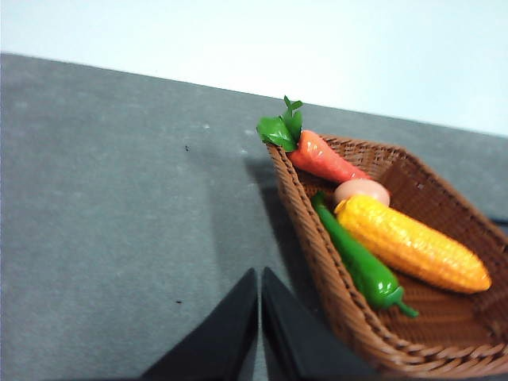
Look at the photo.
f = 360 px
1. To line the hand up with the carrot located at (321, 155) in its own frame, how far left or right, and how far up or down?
right 65 mm, down 28 mm
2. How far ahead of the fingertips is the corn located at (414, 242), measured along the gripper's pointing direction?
164 mm
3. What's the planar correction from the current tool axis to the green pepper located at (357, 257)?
right 75 mm, down 77 mm
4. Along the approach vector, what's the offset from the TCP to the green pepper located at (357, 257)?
141 mm
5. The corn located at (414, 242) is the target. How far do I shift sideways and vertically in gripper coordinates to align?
right 129 mm, down 76 mm
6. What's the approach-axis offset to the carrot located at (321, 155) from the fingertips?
268 mm
